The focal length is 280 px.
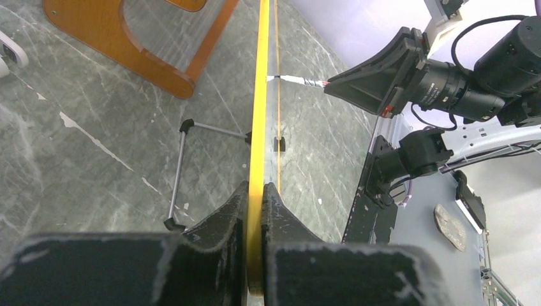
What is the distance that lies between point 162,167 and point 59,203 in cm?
11.1

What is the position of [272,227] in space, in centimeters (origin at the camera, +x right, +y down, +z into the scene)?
(0.1, 2.2, 8.4)

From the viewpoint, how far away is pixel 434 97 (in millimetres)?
337

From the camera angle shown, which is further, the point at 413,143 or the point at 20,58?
the point at 413,143

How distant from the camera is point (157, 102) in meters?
0.38

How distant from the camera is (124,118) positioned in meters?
0.34

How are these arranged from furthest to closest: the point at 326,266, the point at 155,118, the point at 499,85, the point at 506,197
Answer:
the point at 506,197 > the point at 155,118 > the point at 499,85 > the point at 326,266

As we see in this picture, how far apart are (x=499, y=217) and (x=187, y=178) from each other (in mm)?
1046

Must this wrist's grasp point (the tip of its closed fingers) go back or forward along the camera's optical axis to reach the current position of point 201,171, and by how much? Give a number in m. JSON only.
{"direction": "forward", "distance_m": 0.230}

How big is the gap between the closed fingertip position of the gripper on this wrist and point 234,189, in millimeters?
257

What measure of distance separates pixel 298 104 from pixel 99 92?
0.35 meters

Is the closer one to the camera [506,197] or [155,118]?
[155,118]

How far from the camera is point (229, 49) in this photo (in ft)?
1.65

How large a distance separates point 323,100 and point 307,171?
19.8 cm

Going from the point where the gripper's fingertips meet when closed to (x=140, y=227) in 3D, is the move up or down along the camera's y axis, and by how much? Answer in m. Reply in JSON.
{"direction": "down", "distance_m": 0.064}

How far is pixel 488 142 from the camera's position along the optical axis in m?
0.50

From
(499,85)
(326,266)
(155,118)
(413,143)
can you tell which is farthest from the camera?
(413,143)

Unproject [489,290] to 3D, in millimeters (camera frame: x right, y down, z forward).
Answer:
(602, 373, 748)

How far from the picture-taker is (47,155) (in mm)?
282

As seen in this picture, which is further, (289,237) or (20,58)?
(20,58)

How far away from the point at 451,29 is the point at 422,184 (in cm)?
56.0

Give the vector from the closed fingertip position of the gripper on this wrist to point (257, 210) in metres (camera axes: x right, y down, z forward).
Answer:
(0.001, 0.004, -0.042)

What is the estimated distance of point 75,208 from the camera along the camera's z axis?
0.28 m

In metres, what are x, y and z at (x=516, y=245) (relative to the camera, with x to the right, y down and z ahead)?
(0.793, 0.291, 0.875)

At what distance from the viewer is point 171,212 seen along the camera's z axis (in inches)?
13.12

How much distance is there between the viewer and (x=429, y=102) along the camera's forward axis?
13.58 inches

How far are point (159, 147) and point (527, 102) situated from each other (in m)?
0.46
